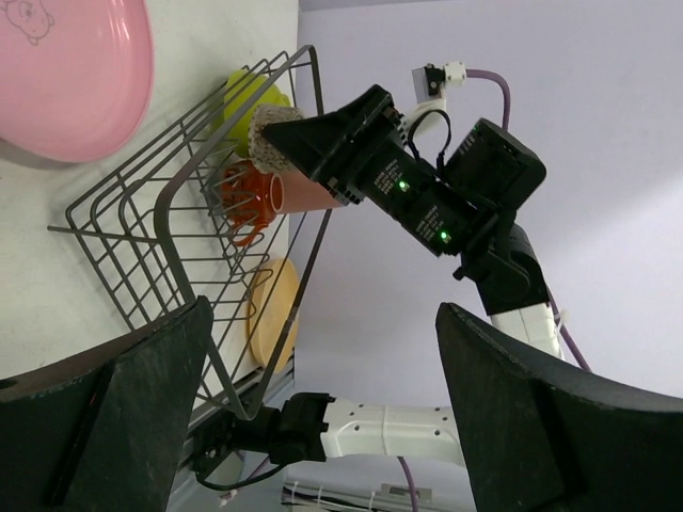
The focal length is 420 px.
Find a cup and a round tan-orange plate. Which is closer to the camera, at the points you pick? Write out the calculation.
Cup: at (252, 194), depth ~ 49.2 cm
Round tan-orange plate: at (267, 330), depth ~ 72.4 cm
Comparison: 49.2 < 72.4
Answer: cup
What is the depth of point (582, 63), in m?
0.77
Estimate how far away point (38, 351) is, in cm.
30.0
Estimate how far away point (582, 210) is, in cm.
77.2
